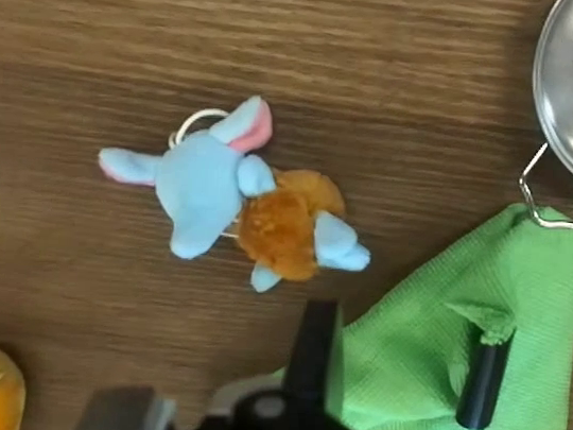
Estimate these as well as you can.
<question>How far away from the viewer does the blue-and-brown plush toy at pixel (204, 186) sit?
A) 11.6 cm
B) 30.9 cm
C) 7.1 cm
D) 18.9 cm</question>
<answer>B)</answer>
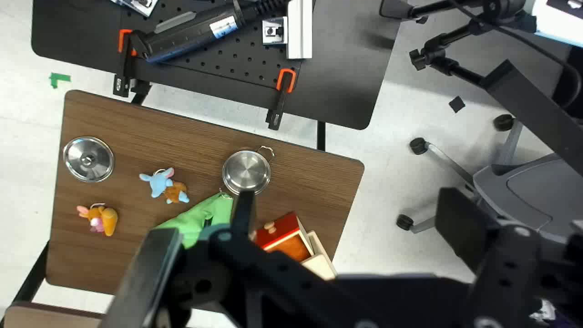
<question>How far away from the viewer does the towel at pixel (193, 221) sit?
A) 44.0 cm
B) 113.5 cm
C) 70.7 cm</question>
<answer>C)</answer>
